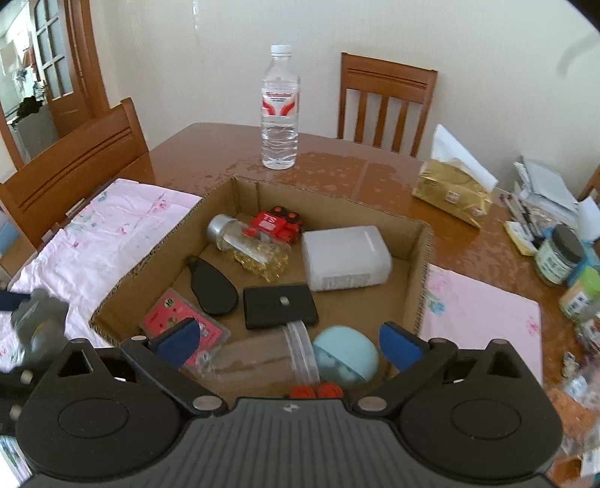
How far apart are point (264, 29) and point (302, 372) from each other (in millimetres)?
1296

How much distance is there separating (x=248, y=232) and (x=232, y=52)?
3.980 ft

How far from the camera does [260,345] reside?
199 millimetres

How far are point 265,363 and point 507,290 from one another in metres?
0.336

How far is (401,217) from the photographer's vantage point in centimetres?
28.4

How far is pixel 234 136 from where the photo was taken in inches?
22.77

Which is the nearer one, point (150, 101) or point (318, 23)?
point (318, 23)

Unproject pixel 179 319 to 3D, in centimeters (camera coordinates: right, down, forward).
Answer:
(-10.8, 6.0, 25.2)

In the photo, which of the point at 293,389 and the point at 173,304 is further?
the point at 173,304

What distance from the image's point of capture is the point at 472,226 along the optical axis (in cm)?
38.1

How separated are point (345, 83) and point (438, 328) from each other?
1.012m

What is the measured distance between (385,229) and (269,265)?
0.442ft

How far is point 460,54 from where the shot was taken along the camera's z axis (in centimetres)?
70.1

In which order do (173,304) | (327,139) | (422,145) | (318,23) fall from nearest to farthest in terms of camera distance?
(173,304) → (327,139) → (318,23) → (422,145)

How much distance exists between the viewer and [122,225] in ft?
1.243

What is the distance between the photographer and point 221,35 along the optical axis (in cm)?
97.2

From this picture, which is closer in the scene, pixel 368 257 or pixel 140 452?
pixel 140 452

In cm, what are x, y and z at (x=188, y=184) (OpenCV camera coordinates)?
(-17.7, -12.7, 45.2)

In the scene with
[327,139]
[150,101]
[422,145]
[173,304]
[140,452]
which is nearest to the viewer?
[140,452]

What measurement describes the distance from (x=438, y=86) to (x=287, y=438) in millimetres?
1216

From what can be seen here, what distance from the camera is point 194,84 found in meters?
1.214

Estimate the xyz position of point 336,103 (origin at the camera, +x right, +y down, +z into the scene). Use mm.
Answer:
(201, -669, 1067)

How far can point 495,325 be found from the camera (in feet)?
0.864
